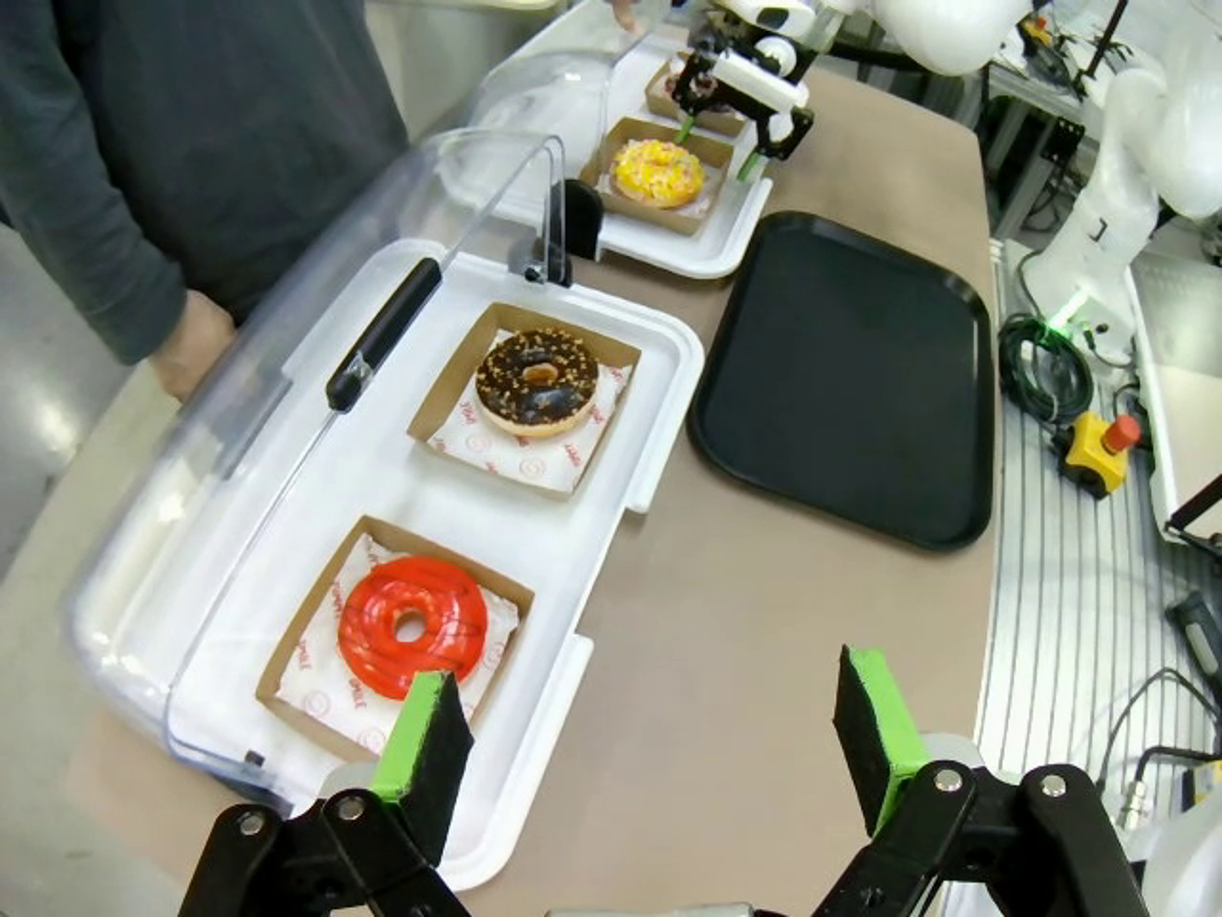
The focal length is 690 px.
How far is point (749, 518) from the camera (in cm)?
50.3
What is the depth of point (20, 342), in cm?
150.9
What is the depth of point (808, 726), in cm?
42.7
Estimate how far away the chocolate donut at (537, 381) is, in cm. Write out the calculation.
True size ≈ 9.0 cm
Edge pixels: (476, 383), (596, 383)
Size in pixels = 596 − 476 = 120 px
Depth = focal length × true size / size in pixels = 690 × 9.0 / 120 = 51.8 cm
